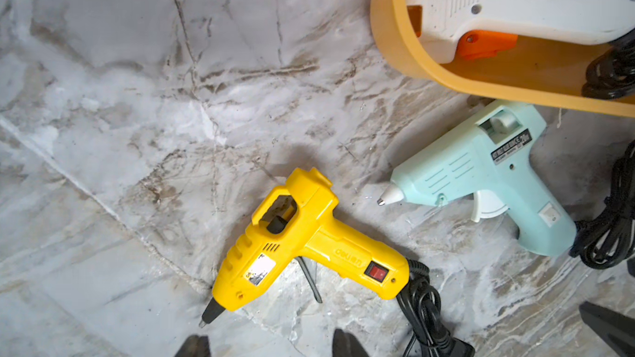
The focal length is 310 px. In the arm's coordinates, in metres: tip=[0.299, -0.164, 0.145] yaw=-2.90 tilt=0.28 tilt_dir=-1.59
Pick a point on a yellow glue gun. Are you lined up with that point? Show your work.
Yellow glue gun: pixel (295, 228)
Where the gripper would land: (260, 216)
Offset right in the picture ~ 0.023 m
Offset up in the picture ~ -0.004 m
Picture right, in the arm's axes = (cos(yaw), sin(yaw)) = (cos(-2.90), sin(-2.90)) = (-0.971, -0.239)
Picture up, in the arm's axes = (-sin(yaw), cos(yaw)) = (0.239, -0.971)
Move = offset right * picture right + offset up * picture up = 0.023 * (-0.971, -0.239) + (-0.004) * (0.239, -0.971) = (-0.023, -0.002) m
New position = tip + move = (0.299, -0.164) + (-0.023, -0.002) = (0.276, -0.166) m
Distance to move = sqrt((-0.023)**2 + (-0.002)**2) = 0.023 m
Lined up (within 0.02 m)? 0.023 >= 0.02, so no
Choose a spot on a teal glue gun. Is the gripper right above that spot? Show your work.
Teal glue gun: pixel (478, 160)
Where the gripper would land: (260, 216)
Offset right in the picture ~ 0.138 m
Offset up in the picture ~ 0.037 m
Picture right, in the arm's axes = (cos(yaw), sin(yaw)) = (cos(-2.90), sin(-2.90)) = (-0.971, -0.239)
Picture up, in the arm's axes = (-sin(yaw), cos(yaw)) = (0.239, -0.971)
Move = offset right * picture right + offset up * picture up = 0.138 * (-0.971, -0.239) + 0.037 * (0.239, -0.971) = (-0.125, -0.069) m
New position = tip + move = (0.299, -0.164) + (-0.125, -0.069) = (0.174, -0.233) m
Distance to move = sqrt((-0.125)**2 + (-0.069)**2) = 0.143 m
Lined up (within 0.02 m)? 0.143 >= 0.02, so no
